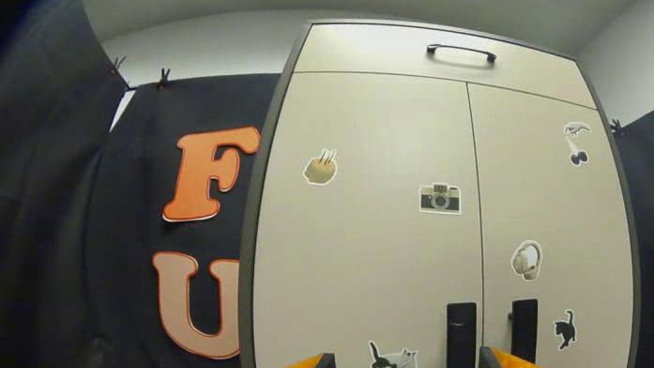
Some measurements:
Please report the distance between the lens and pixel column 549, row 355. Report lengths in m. Roughly 0.22 meters from the viewpoint.
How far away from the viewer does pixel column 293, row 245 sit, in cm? I'd say 32 centimeters.
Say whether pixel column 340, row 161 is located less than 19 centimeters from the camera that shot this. No.
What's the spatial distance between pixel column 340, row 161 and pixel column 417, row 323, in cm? About 23 centimeters apart.
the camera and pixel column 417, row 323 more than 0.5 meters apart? No.
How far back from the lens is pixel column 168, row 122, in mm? The depth is 957 millimeters.
